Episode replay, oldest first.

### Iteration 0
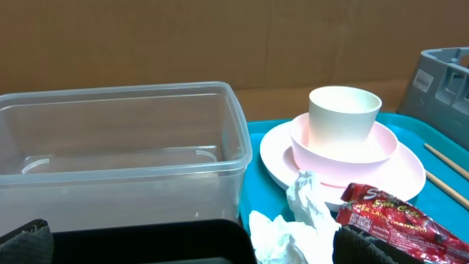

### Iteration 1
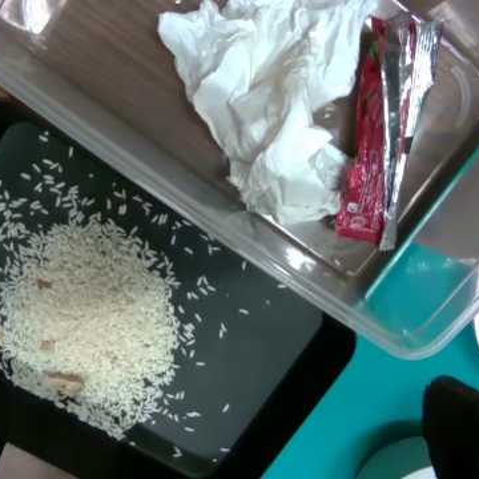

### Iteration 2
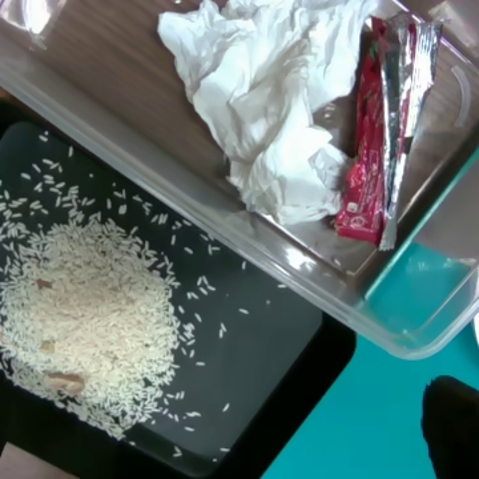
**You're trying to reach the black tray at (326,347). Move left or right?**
Right.

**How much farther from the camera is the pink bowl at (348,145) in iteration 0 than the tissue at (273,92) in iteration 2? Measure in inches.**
3 in.

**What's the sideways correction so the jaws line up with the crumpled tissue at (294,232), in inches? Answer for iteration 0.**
Right: 3 in.

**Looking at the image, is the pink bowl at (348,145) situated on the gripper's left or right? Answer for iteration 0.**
Right.

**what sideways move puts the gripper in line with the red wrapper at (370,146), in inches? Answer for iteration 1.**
Right: 4 in.

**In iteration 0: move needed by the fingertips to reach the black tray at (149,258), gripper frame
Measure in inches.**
Left: 2 in, then down: 6 in, then forward: 5 in.

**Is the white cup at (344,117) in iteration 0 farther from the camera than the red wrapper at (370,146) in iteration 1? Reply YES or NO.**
YES.

